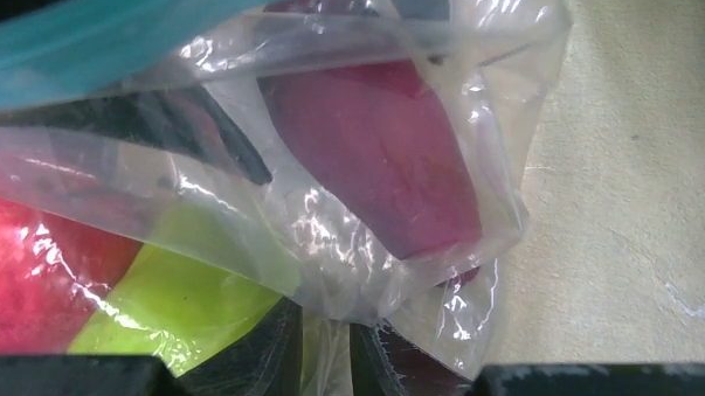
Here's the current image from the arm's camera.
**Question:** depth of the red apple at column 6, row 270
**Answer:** Estimated at 164 millimeters.

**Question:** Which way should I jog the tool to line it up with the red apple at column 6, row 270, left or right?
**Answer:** Left!

